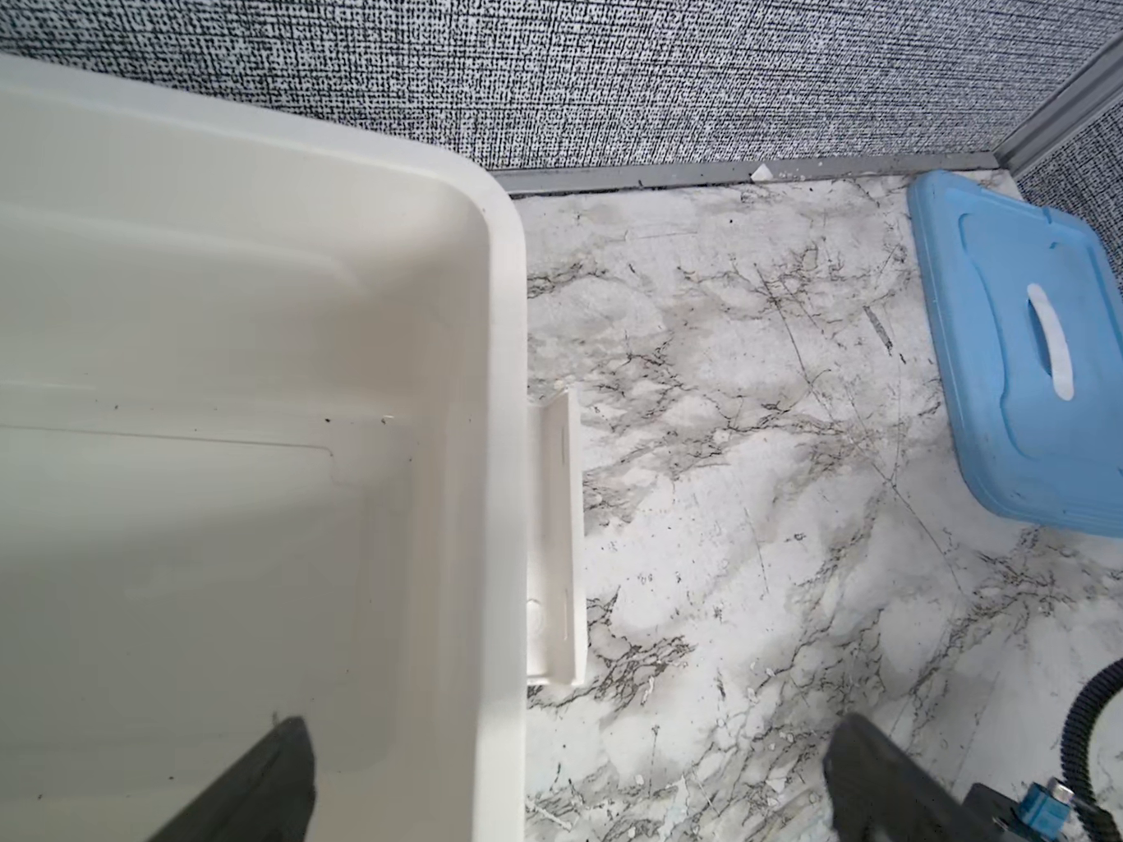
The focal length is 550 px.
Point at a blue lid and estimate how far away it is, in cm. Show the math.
Location: (1056, 423)
Edge pixels: (975, 184), (1091, 532)
Size in pixels = sqrt((1091 - 975)**2 + (532 - 184)**2) = 367 px
Physical size ~ 32.7 cm
Depth = focal length * physical size / size in pixels = 550 * 32.7 / 367 = 49.0 cm
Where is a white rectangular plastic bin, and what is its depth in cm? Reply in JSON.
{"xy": [142, 430], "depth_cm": 29.3}
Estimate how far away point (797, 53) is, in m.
0.447
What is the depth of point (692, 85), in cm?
44.0
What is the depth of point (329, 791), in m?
0.264
